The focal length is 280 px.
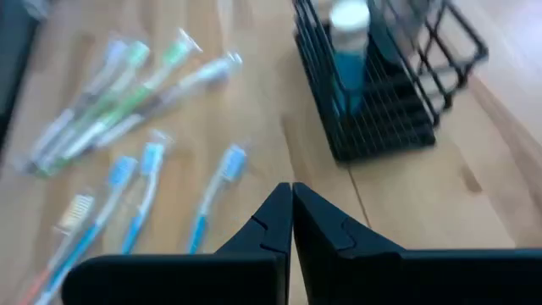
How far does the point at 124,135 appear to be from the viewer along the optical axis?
28.0 cm

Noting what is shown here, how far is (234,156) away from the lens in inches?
9.66

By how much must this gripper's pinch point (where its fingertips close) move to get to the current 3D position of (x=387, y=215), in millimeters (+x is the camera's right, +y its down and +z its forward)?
(78, 30, 96)

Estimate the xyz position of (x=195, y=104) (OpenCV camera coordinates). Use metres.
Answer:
(-0.076, -0.047, 0.281)

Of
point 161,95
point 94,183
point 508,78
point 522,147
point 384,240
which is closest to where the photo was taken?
point 384,240

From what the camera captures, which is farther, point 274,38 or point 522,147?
point 274,38

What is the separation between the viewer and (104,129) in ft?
0.944

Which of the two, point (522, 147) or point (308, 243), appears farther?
point (522, 147)

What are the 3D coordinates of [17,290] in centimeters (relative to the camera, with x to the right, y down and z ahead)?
(-21.8, 12.1, 23.6)

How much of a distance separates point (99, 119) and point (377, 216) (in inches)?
11.46

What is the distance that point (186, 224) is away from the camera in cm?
23.1

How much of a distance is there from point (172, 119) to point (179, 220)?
103 mm

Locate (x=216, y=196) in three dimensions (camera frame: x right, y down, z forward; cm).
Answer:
(-4.6, 4.0, 23.5)

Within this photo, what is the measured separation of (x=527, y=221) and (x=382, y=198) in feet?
0.310

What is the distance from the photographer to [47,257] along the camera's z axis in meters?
0.242

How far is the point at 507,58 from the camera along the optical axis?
0.755ft

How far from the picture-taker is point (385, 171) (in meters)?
0.217

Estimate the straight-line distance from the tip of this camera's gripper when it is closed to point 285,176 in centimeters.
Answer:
12.1

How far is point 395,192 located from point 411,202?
13 millimetres

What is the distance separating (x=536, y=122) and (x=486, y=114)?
0.033 meters

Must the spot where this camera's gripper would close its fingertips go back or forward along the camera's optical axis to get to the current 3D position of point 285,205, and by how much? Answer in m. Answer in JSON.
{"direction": "back", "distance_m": 0.026}

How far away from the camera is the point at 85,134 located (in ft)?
0.946

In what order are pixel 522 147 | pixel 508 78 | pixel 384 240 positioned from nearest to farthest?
pixel 384 240
pixel 522 147
pixel 508 78

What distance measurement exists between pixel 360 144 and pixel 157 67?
244 millimetres

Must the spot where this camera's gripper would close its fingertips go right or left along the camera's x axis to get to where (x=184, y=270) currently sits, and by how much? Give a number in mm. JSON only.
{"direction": "left", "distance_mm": 21}

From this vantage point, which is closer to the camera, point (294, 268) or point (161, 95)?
point (294, 268)

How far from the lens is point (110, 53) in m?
0.345
